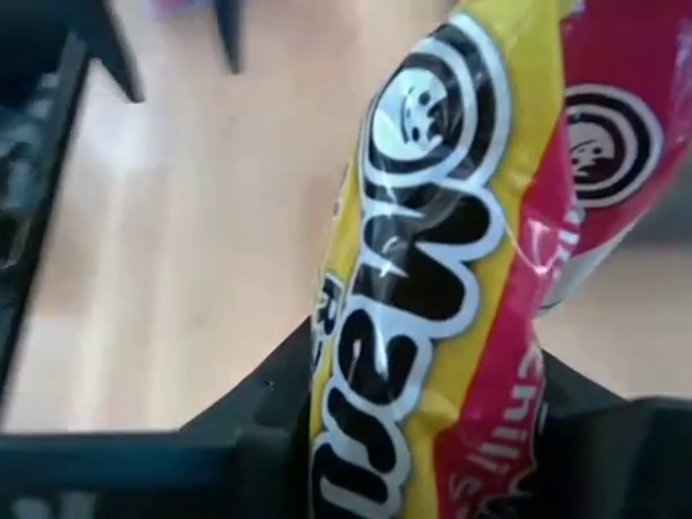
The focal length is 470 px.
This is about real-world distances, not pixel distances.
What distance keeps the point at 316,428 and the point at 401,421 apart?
1.3cm

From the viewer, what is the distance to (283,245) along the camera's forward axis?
267 millimetres

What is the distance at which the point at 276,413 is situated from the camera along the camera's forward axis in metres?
0.061

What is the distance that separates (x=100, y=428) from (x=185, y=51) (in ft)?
0.967

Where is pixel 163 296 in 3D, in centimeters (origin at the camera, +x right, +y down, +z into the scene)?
(-10.7, 2.2, 26.9)

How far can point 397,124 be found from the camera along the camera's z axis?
0.061m

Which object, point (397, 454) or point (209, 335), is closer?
point (397, 454)

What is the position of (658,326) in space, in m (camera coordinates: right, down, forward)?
(0.136, 0.029, 0.206)

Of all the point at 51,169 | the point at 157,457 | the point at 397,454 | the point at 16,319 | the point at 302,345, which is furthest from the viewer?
the point at 51,169

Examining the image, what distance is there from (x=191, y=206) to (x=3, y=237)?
12.2cm

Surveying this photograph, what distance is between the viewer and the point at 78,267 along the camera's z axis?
0.296 m

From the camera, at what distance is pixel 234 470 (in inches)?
1.36

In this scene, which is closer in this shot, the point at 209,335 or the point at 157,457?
the point at 157,457

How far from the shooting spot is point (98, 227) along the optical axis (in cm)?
30.9

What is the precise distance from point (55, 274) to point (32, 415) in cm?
9.2

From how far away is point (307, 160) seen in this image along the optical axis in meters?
0.293

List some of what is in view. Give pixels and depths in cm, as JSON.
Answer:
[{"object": "noodle packet", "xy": [449, 274], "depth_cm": 5.5}]

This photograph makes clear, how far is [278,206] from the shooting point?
0.281m
